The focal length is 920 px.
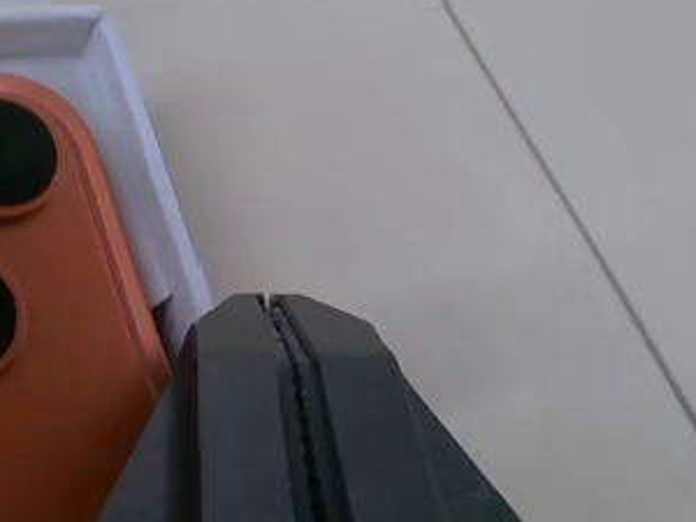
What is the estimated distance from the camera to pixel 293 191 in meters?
0.153

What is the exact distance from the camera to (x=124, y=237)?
0.102m

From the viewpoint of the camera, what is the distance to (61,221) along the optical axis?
0.321 ft

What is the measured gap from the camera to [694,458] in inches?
6.68

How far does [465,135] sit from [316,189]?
0.037 meters

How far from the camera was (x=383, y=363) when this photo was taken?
7.9 centimetres

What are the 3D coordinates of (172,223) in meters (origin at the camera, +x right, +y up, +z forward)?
(-0.023, 0.005, 0.118)

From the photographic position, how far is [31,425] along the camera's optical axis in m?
0.087

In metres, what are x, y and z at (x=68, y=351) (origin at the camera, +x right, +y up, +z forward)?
(-0.029, -0.009, 0.092)

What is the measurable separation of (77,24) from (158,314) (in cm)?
4.3

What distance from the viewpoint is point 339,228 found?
0.154 m

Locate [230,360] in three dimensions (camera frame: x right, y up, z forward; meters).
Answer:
(-0.010, -0.009, 0.078)

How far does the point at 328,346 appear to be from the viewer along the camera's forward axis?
0.265 ft

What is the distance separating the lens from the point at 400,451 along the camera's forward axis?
0.069 meters
